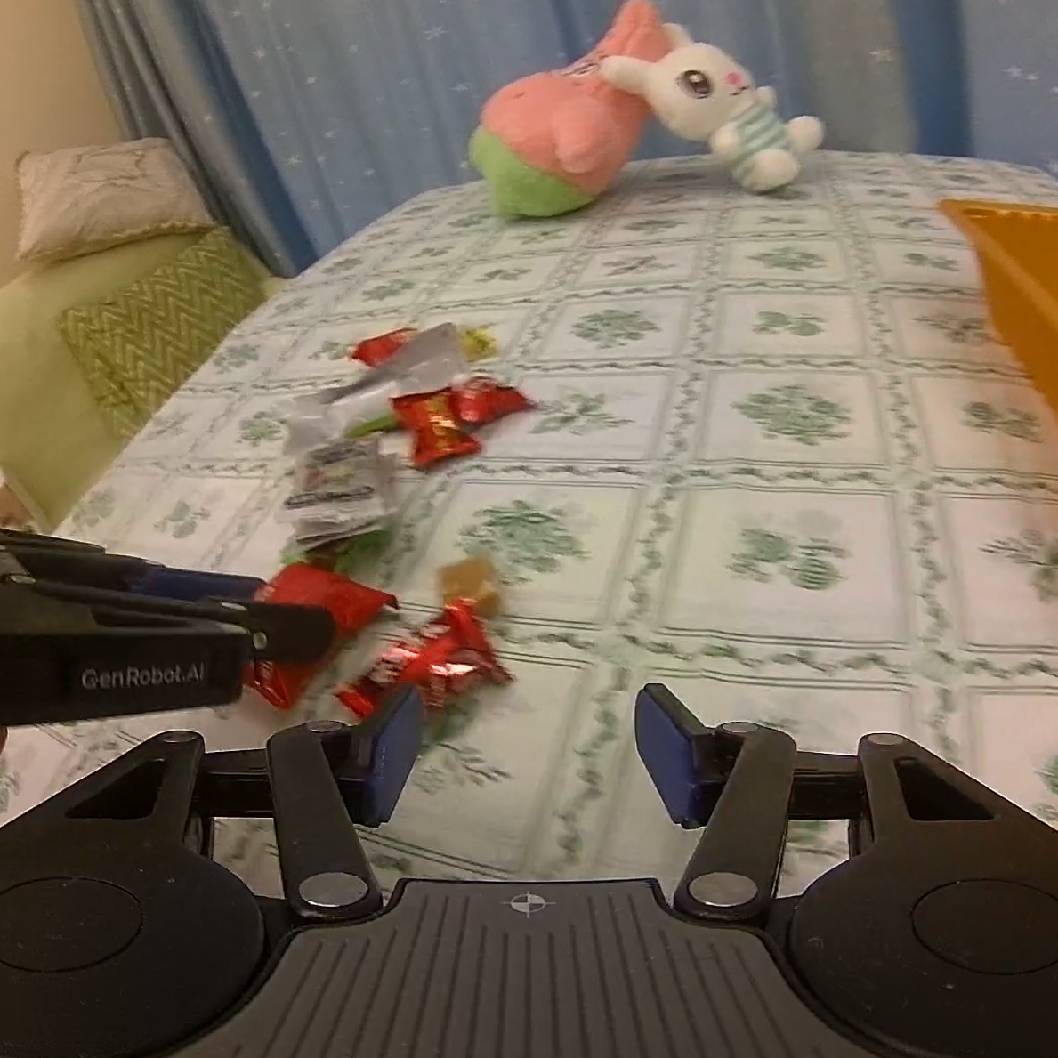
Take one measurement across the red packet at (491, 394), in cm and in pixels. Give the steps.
Real size ≈ 3.0 cm
Opposite edges: (454, 408), (514, 387)
Size in the image = √((514 - 454)² + (408 - 387)²) = 64 px
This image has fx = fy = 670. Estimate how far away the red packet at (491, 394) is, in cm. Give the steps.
Distance = focal length · real size / size in the image = 670 · 3.0 / 64 = 31.4 cm
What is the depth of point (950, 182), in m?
0.47
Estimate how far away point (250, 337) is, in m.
0.50
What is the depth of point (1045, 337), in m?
0.20
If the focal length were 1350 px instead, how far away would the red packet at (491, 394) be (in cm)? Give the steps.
Distance = focal length · real size / size in the image = 1350 · 3.0 / 64 = 63.3 cm
